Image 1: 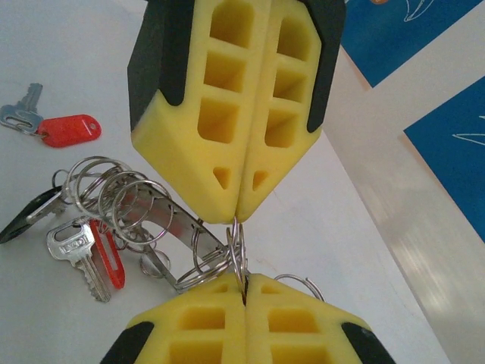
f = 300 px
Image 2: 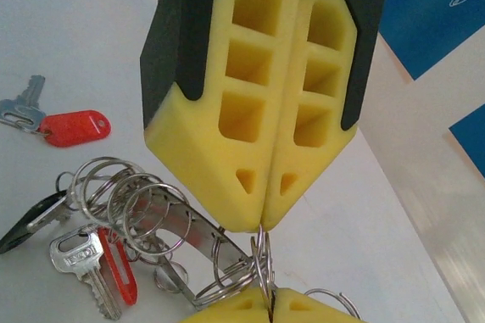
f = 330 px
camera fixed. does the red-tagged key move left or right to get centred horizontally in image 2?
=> Right.
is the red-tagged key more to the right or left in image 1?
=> Left.
